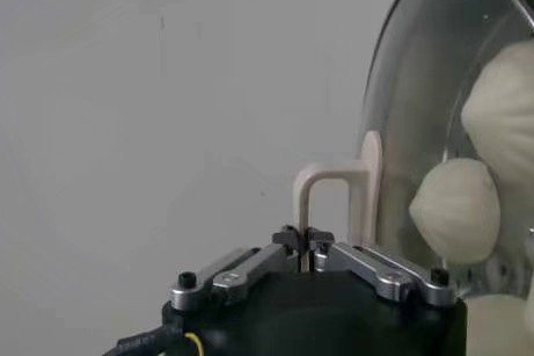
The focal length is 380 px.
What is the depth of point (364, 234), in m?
0.245
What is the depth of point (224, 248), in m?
0.537
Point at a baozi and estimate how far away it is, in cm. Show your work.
Position in the image: (454, 208)
Opposite edges: (436, 166), (482, 259)
Apparent size = sqrt((482 - 436)^2 + (259 - 166)^2) = 104 px
Physical size: about 7.1 cm
Depth = focal length * physical size / apparent size = 380 * 7.1 / 104 = 25.9 cm
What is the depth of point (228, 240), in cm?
53.7
